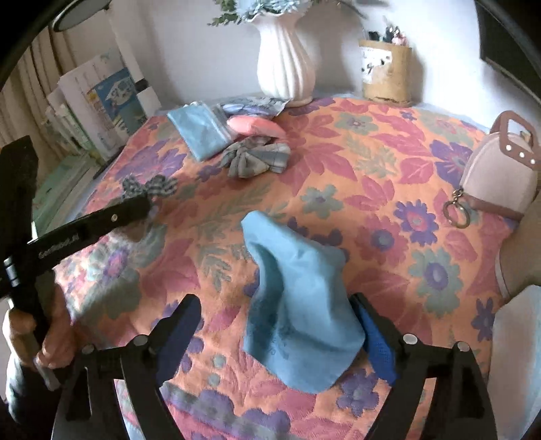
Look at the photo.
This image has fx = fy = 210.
(1) How far off is the surface at x=382, y=157 from whoever took this picture? Answer in inches. Just the number.
Solution: 7.2
(2) How far off is the blue cloth near x=298, y=305 from whoever took this picture? Answer in inches. Just the number.
Solution: 3.9
(3) How far off is the surface at x=330, y=295 from whoever took this picture? Answer in inches. Just the number.
Solution: 3.5
(4) How far off is the surface at x=213, y=207 from whoever took this picture? Answer in inches. Just the number.
Solution: 7.2
(5) How far off is the surface at x=110, y=228 from whoever took this picture? Answer in inches. Just the number.
Solution: 4.7
(6) How far off is the surface at x=390, y=197 from whoever took this picture? Answer in inches. Just the number.
Solution: 6.0
(7) Looking at this photo, what's the depth of the surface at x=351, y=145? Answer in inches. Just the number.
Solution: 7.9
